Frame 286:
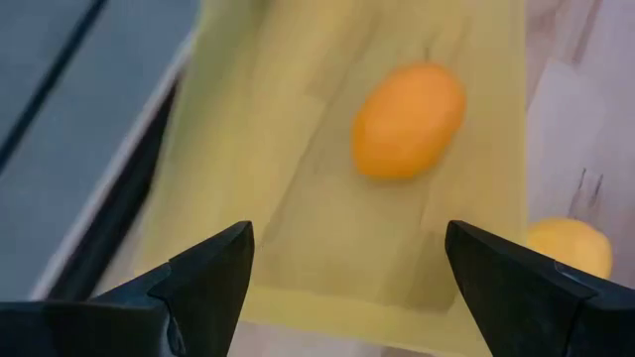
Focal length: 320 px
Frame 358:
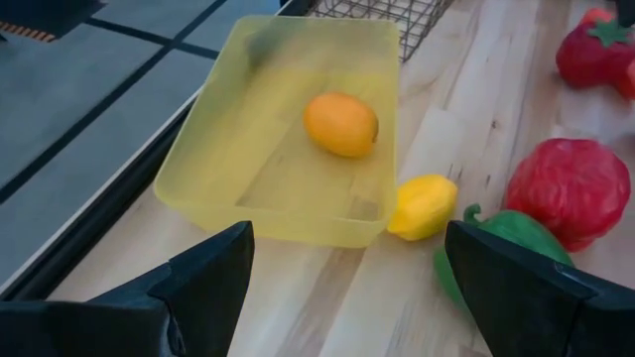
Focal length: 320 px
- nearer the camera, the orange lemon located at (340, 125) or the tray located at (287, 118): the orange lemon
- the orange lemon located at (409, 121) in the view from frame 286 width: 53 millimeters
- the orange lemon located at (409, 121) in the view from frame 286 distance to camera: 179 millimeters
